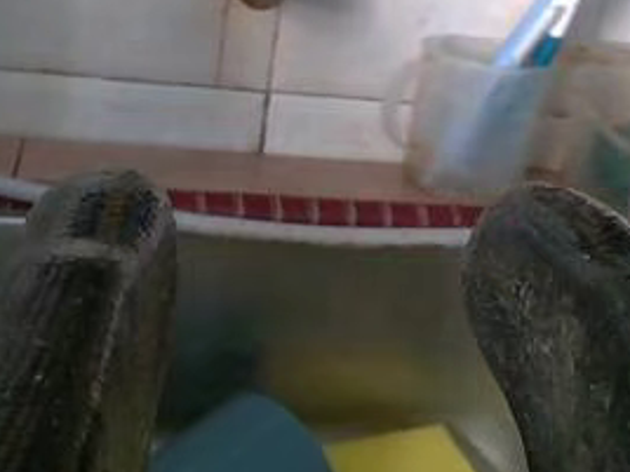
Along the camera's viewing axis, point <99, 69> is 20 inches out.
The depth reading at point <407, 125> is 20 inches.
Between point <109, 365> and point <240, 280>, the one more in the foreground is point <109, 365>.
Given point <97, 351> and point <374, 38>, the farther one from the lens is point <374, 38>.
